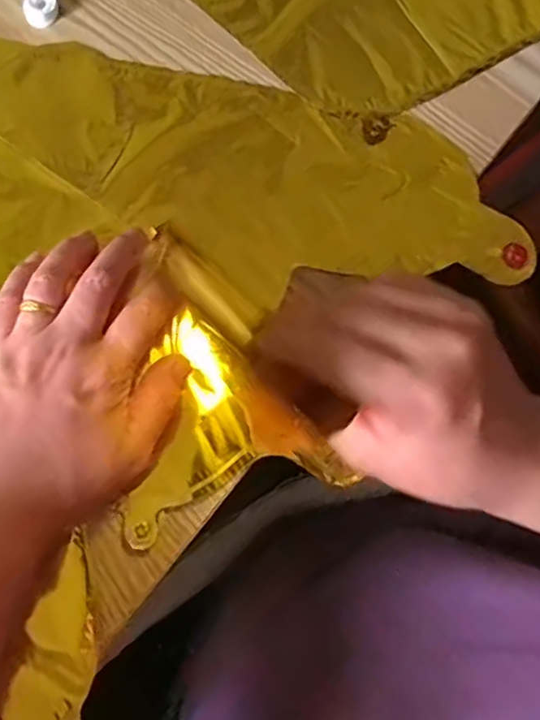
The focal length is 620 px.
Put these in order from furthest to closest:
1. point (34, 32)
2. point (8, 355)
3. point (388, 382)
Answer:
point (34, 32) → point (8, 355) → point (388, 382)

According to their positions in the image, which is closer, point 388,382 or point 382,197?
point 388,382

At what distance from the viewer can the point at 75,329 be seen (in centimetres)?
28.2

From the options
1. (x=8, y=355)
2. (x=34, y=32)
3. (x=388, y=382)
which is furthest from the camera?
(x=34, y=32)

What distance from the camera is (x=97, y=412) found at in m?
0.28

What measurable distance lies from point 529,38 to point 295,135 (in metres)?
0.17

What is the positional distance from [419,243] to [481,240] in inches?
1.36

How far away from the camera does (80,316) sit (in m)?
0.28

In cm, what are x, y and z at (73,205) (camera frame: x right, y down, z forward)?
(-10.9, -8.6, 32.7)

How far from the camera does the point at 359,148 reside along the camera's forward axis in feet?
1.18

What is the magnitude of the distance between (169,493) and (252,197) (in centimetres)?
16.5

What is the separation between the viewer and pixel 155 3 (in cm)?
35.7

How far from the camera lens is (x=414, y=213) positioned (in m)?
0.36

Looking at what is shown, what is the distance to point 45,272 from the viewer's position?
0.29 meters

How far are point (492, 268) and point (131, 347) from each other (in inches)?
8.01

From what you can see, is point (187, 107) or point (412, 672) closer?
point (412, 672)

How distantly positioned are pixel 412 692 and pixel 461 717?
0.097 feet

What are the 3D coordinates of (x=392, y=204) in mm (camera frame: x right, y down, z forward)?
(69, -89, 356)

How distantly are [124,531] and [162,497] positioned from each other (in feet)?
0.08

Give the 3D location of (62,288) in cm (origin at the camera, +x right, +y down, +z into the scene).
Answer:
(-10.1, -3.5, 29.0)

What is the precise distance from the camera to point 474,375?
0.811 feet

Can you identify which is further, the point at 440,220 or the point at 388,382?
the point at 440,220

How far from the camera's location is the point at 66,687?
0.961ft
